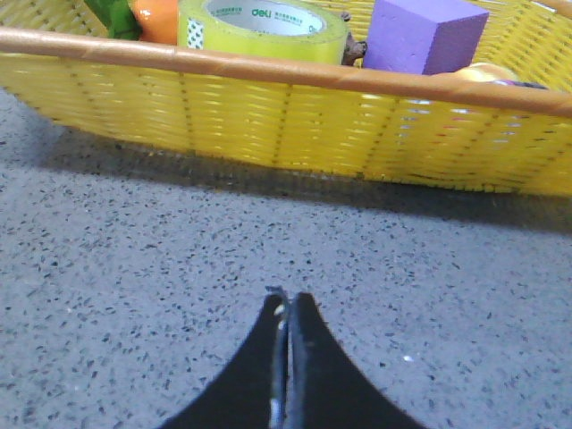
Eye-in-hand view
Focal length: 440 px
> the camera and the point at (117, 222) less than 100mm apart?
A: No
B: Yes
A
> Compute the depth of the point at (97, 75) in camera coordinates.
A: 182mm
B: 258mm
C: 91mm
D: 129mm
A
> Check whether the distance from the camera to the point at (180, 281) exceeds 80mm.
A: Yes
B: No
A
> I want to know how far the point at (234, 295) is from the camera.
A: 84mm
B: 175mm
B
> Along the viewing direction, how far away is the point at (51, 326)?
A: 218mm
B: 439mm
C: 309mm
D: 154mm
D
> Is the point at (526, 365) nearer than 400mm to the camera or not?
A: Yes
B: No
A
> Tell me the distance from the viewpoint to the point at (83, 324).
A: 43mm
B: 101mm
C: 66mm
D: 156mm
D
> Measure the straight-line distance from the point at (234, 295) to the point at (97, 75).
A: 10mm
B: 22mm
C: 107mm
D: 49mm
C
